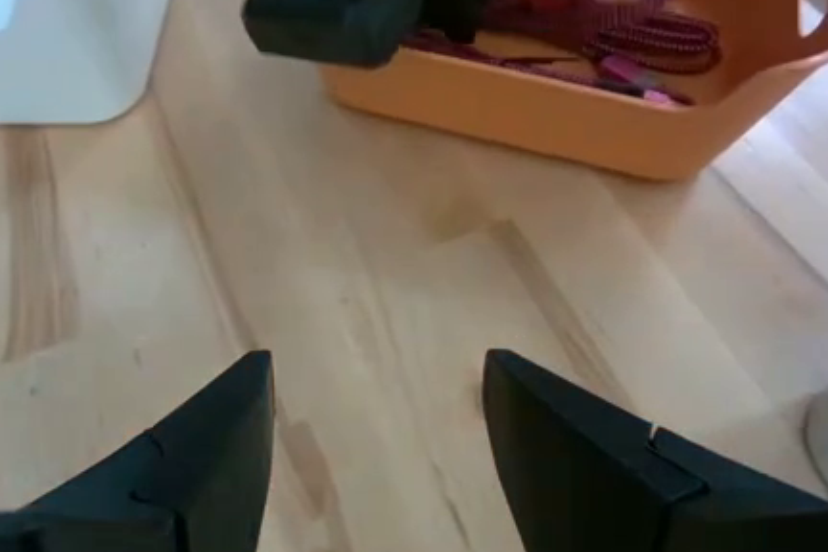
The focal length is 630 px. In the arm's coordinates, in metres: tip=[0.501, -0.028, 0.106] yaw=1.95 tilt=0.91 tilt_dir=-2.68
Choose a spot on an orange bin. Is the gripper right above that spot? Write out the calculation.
Orange bin: at (564, 119)
Where the gripper would land: (398, 514)
Gap right in the picture ≈ 0.072 m
Gap up in the picture ≈ 0.140 m
Picture right, in the arm's axes = (cos(yaw), sin(yaw)) = (cos(1.95), sin(1.95)) = (-0.370, 0.929)
Picture up, in the arm's axes = (-sin(yaw), cos(yaw)) = (-0.929, -0.370)
Move = gap right * picture right + gap up * picture up = 0.072 * (-0.370, 0.929) + 0.140 * (-0.929, -0.370) = (-0.157, 0.015) m
Target = tip + move = (0.501, -0.028) + (-0.157, 0.015) = (0.344, -0.013) m
Distance to move = sqrt((-0.157)^2 + 0.015^2) = 0.158 m
Lined up (within 0.02 m)? 0.158 >= 0.02, so no
